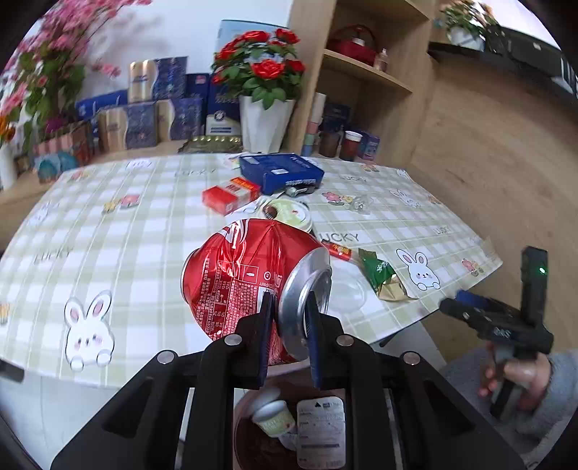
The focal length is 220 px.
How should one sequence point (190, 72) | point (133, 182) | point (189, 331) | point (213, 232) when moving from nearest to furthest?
point (189, 331), point (213, 232), point (133, 182), point (190, 72)

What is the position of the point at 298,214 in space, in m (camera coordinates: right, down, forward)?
(0.018, -0.040, 0.343)

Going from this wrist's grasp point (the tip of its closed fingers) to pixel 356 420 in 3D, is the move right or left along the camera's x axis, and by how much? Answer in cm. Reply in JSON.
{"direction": "right", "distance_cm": 1.7}

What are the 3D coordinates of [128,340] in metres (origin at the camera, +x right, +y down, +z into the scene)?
(-0.157, 0.098, 0.160)

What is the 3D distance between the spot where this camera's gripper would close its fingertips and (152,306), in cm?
16.2

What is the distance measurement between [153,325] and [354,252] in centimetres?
29.0

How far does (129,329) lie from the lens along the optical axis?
16.9 centimetres

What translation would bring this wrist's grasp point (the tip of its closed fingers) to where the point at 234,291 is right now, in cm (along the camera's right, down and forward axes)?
(-3.4, -0.2, 0.6)

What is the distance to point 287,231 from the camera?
0.485 ft

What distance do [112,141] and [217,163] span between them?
0.489m

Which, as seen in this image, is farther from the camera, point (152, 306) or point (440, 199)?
point (440, 199)

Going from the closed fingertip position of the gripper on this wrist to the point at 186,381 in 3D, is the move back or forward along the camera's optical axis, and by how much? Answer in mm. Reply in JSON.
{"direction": "back", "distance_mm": 68}

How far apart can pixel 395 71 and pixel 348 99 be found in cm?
29.5

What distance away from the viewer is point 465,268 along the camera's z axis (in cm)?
36.3

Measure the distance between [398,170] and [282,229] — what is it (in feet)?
2.711

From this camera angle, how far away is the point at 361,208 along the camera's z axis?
447 millimetres

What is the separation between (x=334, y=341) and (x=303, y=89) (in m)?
0.701

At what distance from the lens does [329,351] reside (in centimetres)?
7.4

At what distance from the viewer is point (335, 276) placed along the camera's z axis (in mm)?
284

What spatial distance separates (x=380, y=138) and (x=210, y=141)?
27.32 inches

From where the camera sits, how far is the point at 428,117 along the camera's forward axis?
680 mm

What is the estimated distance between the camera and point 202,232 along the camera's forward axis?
0.301 metres

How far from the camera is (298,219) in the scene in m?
0.334

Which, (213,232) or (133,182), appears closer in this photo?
(213,232)

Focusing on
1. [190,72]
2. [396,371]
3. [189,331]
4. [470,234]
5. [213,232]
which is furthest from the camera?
[190,72]

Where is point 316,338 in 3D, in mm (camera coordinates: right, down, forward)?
(11, 38, 80)

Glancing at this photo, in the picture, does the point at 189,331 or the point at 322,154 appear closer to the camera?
the point at 189,331
